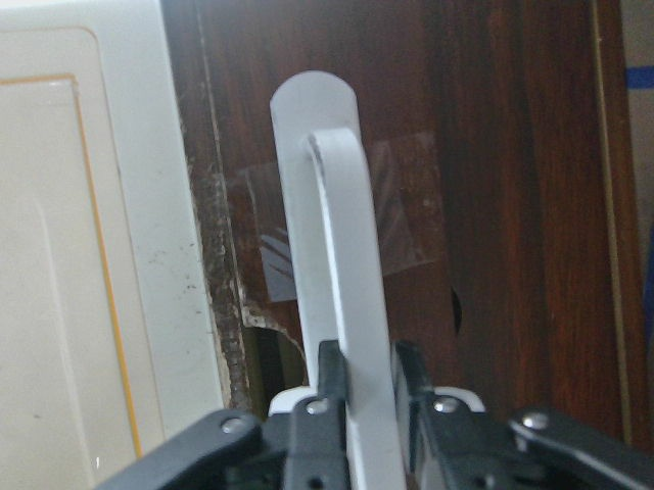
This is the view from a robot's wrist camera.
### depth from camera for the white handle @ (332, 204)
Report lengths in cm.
14.2 centimetres.

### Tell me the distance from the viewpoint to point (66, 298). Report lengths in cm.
21.2 centimetres.

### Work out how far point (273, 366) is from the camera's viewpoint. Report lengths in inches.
8.6 inches.

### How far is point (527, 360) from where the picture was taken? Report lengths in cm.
22.9 centimetres.

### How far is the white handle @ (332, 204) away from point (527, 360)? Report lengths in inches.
5.7 inches.

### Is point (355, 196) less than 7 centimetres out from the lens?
No.

